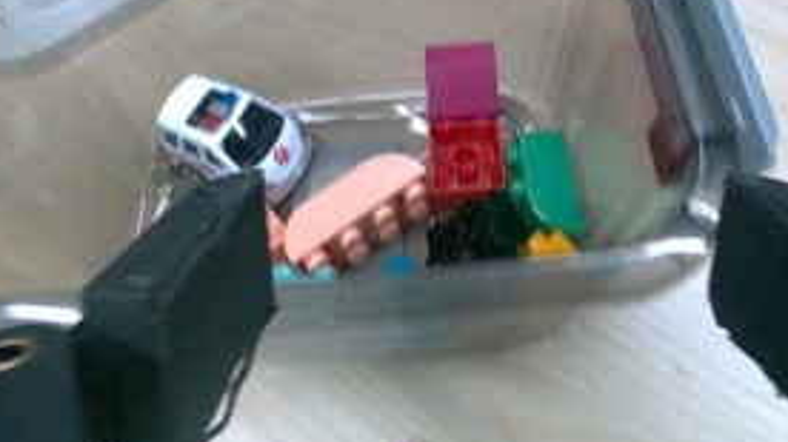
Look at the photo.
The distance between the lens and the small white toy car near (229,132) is 26.4 cm.
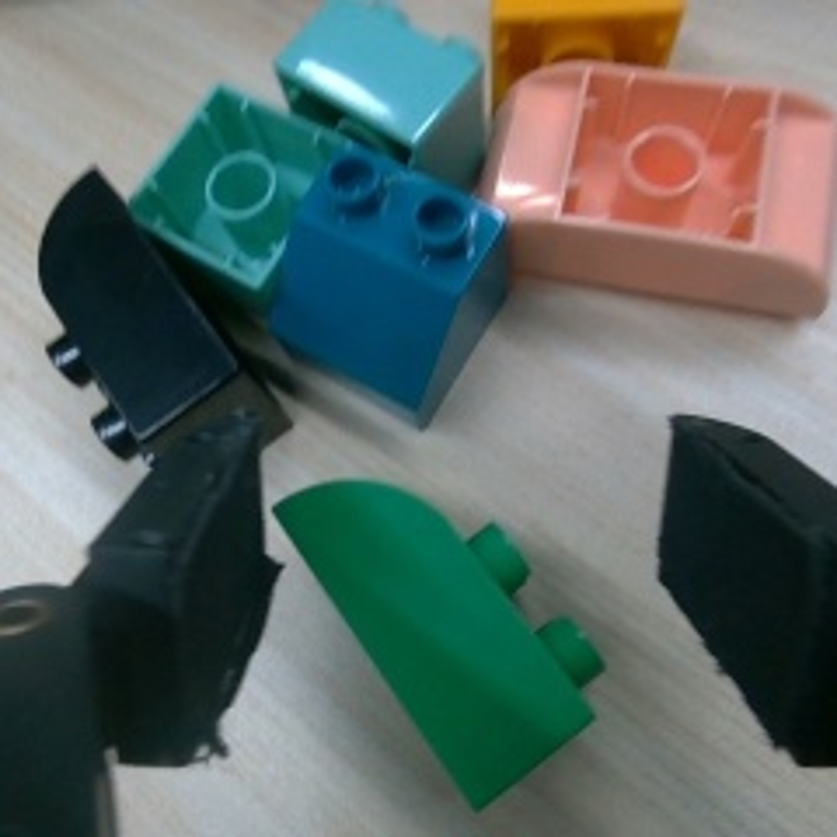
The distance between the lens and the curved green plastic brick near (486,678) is 9.6 cm.
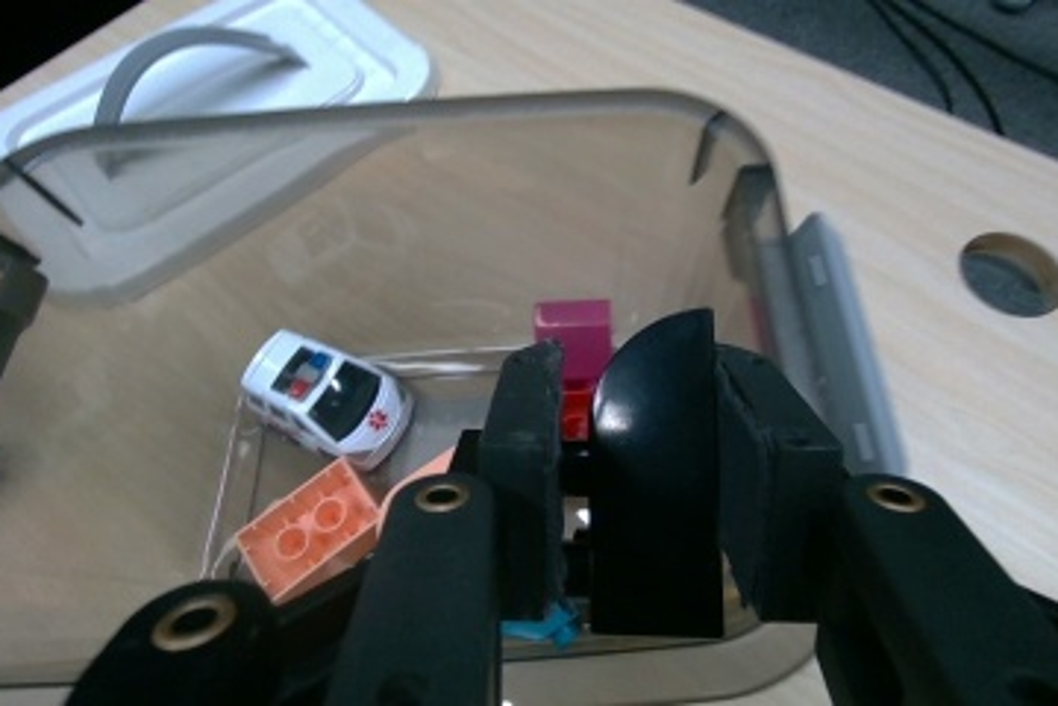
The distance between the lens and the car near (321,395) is 25.0 cm.
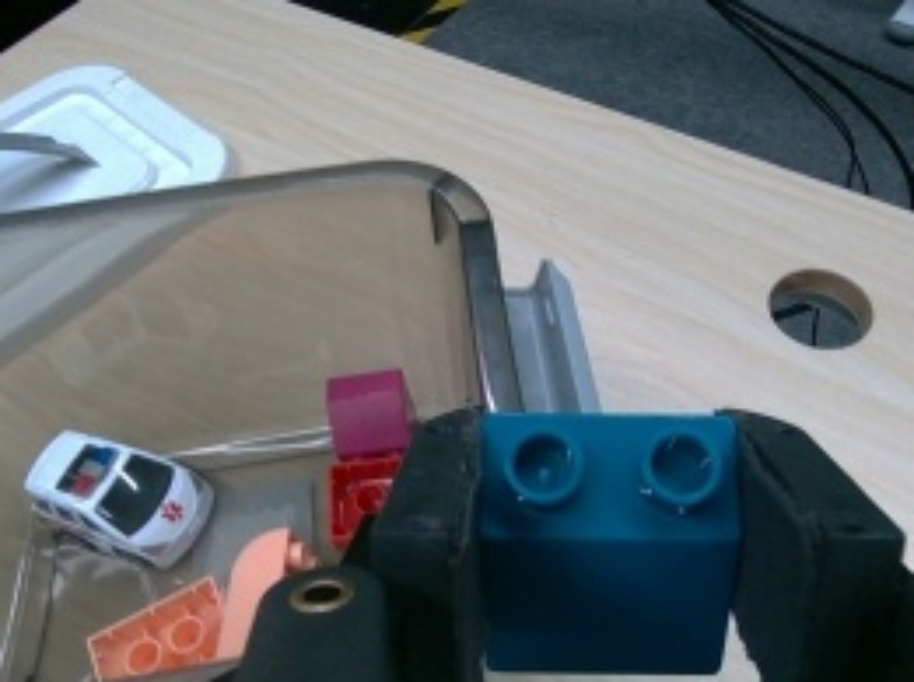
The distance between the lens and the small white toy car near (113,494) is 29.2 cm.
